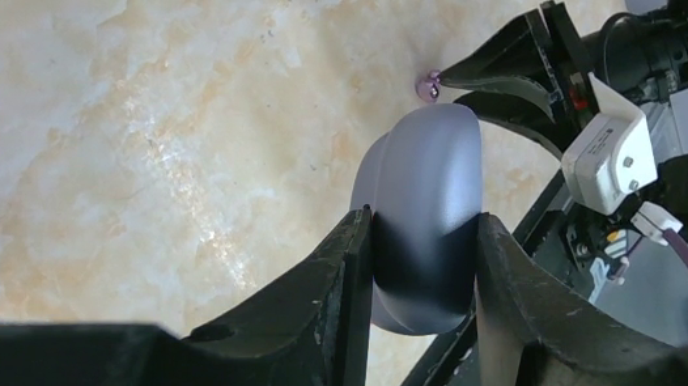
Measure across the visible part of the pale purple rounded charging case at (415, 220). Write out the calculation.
Physical size ≈ 5.7 cm
Edges: (415, 110), (415, 335)
Size in the image = 335 − 110 = 225 px
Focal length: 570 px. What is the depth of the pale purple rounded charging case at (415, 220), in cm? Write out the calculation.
Distance from the camera = focal length × physical size ÷ size in the image = 570 × 5.7 ÷ 225 = 14.4 cm
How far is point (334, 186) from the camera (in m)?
0.381
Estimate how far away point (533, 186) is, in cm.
57.4
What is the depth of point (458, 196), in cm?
13.7
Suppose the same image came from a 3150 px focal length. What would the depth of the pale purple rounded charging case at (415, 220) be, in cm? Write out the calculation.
Distance from the camera = focal length × physical size ÷ size in the image = 3150 × 5.7 ÷ 225 = 79.8 cm
